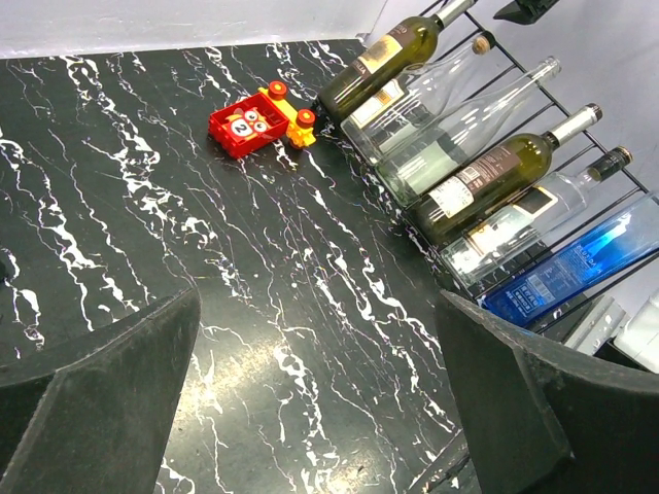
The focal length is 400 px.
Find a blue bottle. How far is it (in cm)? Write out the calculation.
Pixel: (628, 236)
Endpoints: (568, 245), (593, 285)
Size in pixels = sqrt((593 - 568)^2 + (285 - 245)^2) = 47 px
True size ≈ 6.0 cm
Distance = focal length * true size / size in pixels = 400 * 6.0 / 47 = 51.1 cm
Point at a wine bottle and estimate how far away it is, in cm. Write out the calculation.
Pixel: (410, 43)
Endpoints: (385, 35), (408, 65)
Size in pixels = sqrt((408 - 385)^2 + (65 - 35)^2) = 38 px
True size ≈ 6.0 cm
Distance = focal length * true size / size in pixels = 400 * 6.0 / 38 = 63.2 cm
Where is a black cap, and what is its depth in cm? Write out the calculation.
Pixel: (619, 156)
Endpoints: (593, 176), (627, 150)
Size in pixels = sqrt((627 - 593)^2 + (176 - 150)^2) = 43 px
True size ≈ 5.9 cm
Distance = focal length * true size / size in pixels = 400 * 5.9 / 43 = 54.9 cm
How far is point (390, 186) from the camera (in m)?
0.612
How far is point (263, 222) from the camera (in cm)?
53.3
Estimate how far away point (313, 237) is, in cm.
55.3
